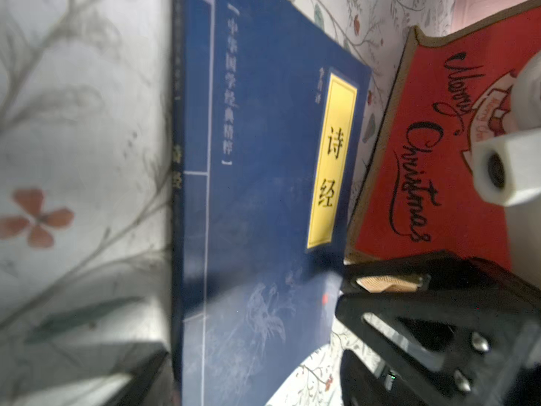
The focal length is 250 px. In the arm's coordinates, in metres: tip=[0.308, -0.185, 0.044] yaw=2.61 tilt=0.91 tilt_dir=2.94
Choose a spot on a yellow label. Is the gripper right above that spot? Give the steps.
Yellow label: pixel (342, 93)
Spot straight below the gripper: (219, 339)
Offset right in the image ~ 0.093 m
Offset up in the image ~ 0.108 m
Image right, in the arm's axes = (cos(yaw), sin(yaw)) = (cos(2.61), sin(2.61)) = (-0.862, 0.507)
Image up, in the arm's axes = (-sin(yaw), cos(yaw)) = (-0.507, -0.862)
Move = offset right * image right + offset up * image up = 0.093 * (-0.862, 0.507) + 0.108 * (-0.507, -0.862) = (-0.135, -0.046) m
Target = tip + move = (0.308, -0.185) + (-0.135, -0.046) = (0.173, -0.231) m
Distance to move = sqrt((-0.135)**2 + (-0.046)**2) = 0.143 m
Lined up (within 0.02 m)? 0.143 >= 0.02, so no
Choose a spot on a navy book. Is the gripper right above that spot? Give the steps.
Navy book: pixel (271, 86)
Spot straight below the gripper: (219, 339)
Offset right in the image ~ 0.030 m
Offset up in the image ~ 0.100 m
Image right, in the arm's axes = (cos(yaw), sin(yaw)) = (cos(2.61), sin(2.61)) = (-0.862, 0.507)
Image up, in the arm's axes = (-sin(yaw), cos(yaw)) = (-0.507, -0.862)
Move = offset right * image right + offset up * image up = 0.030 * (-0.862, 0.507) + 0.100 * (-0.507, -0.862) = (-0.077, -0.071) m
Target = tip + move = (0.308, -0.185) + (-0.077, -0.071) = (0.231, -0.256) m
Distance to move = sqrt((-0.077)**2 + (-0.071)**2) = 0.105 m
Lined up (within 0.02 m)? 0.105 >= 0.02, so no
